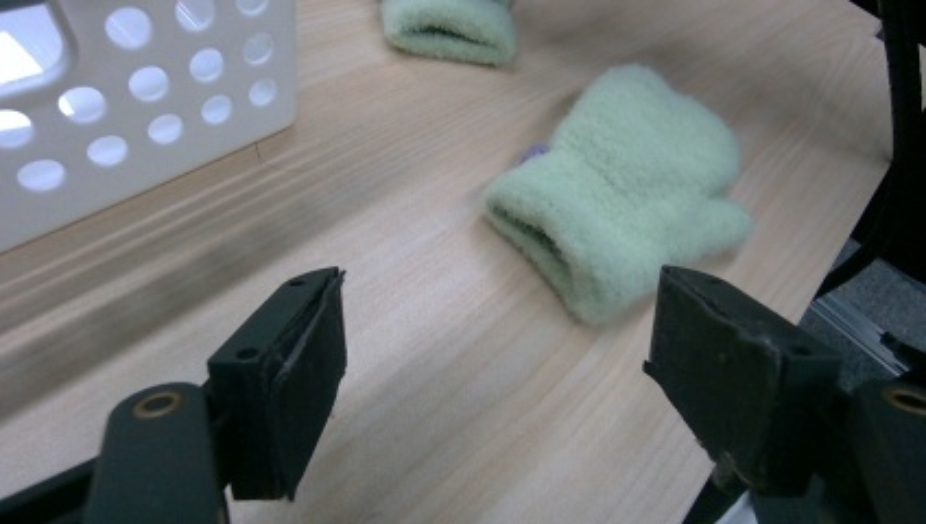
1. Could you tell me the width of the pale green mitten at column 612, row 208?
Approx. 0.068 meters
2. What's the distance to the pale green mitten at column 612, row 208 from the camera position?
Approx. 0.160 meters
